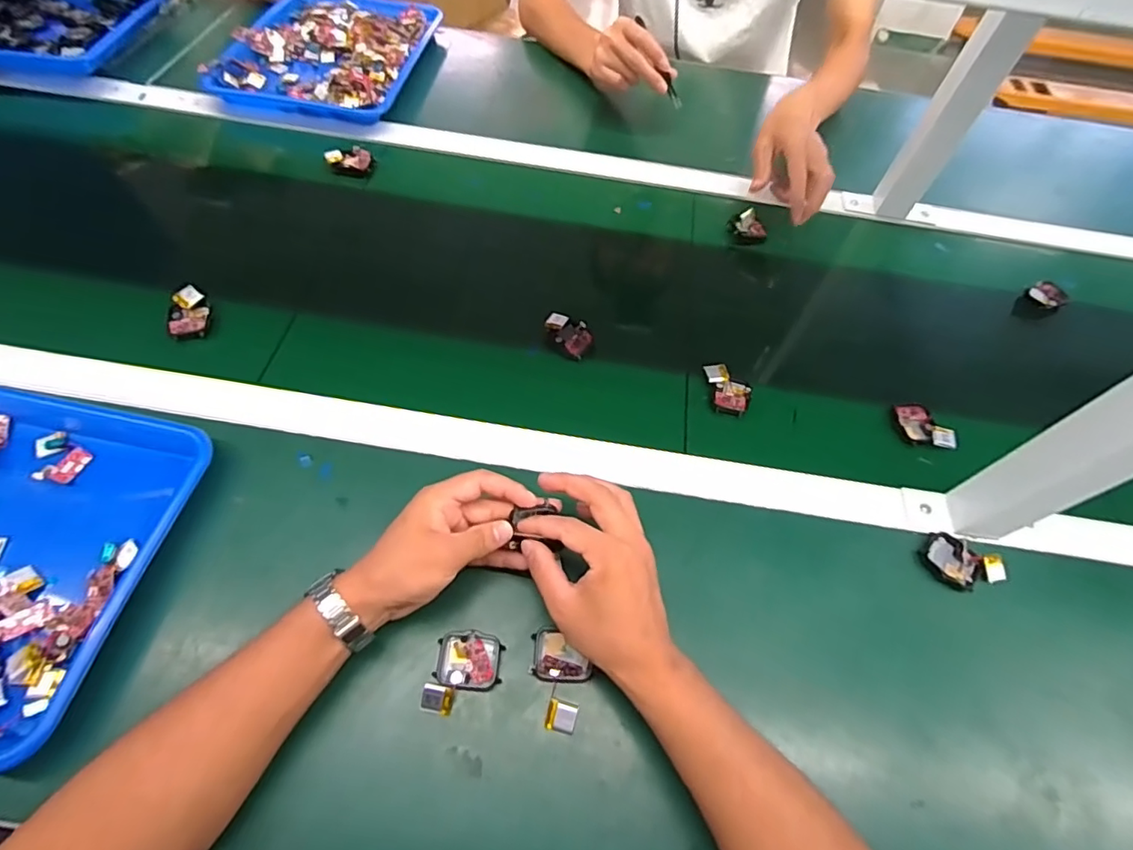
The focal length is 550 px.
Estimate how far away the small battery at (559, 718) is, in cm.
39.6
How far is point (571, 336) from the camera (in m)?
0.57
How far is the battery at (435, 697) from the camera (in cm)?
39.4
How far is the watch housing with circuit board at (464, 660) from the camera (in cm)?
40.8
